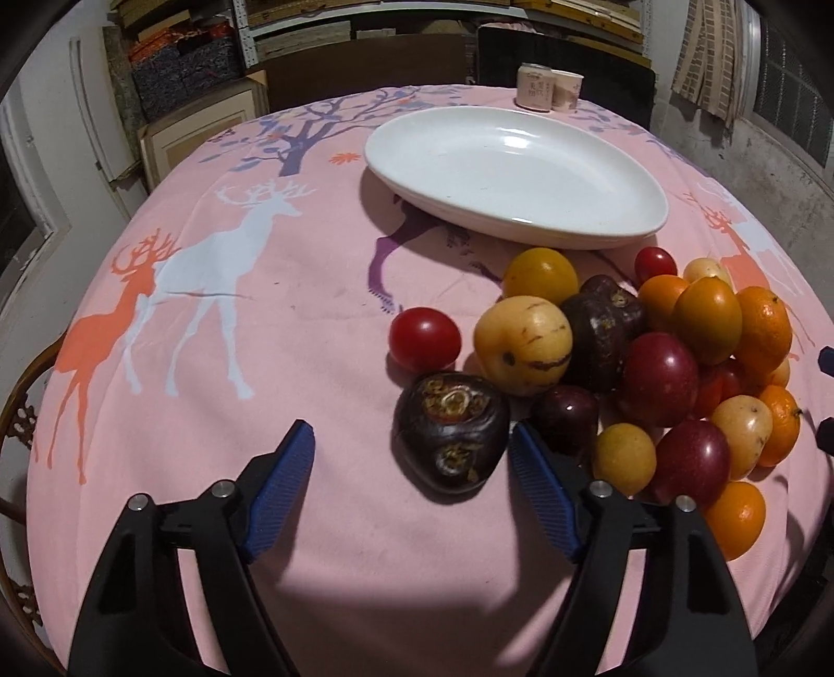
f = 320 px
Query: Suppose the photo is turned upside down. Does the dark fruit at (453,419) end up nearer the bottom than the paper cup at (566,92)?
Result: No
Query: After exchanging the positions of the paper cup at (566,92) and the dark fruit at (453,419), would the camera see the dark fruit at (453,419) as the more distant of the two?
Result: Yes
